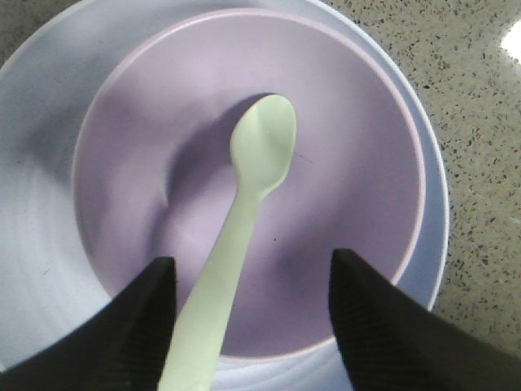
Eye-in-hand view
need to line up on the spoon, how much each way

right by 0.6 cm and up by 2.0 cm

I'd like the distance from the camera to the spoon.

19.2 cm

